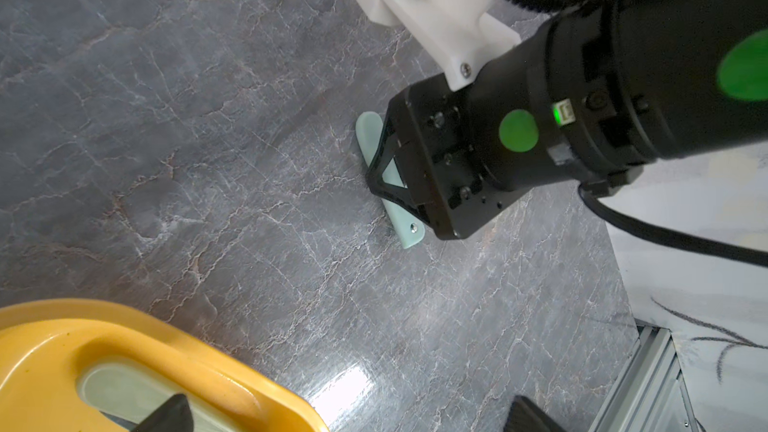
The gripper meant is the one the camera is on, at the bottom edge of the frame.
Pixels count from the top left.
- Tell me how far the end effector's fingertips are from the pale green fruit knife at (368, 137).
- approx 17.9 cm
